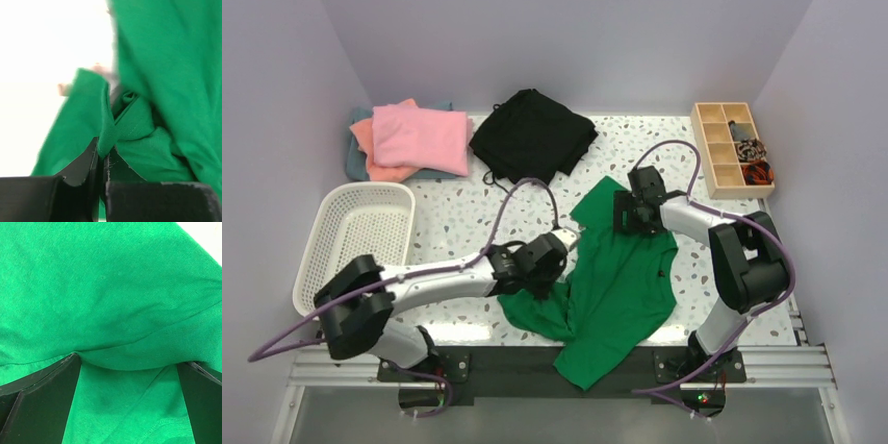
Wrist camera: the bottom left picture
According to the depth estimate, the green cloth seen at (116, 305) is 4.9 inches from the camera.
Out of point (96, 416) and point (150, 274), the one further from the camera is point (96, 416).
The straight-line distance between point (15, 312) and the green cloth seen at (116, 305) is 2.9 inches.
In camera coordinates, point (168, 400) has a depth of 5.5 inches.
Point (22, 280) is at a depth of 5.2 inches.
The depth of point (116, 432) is 6.1 inches.
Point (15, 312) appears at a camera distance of 5.5 inches.
